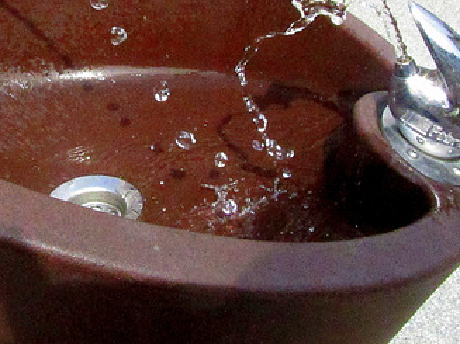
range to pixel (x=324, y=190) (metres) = 0.75
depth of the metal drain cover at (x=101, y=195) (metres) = 0.80
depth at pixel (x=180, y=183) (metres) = 0.80
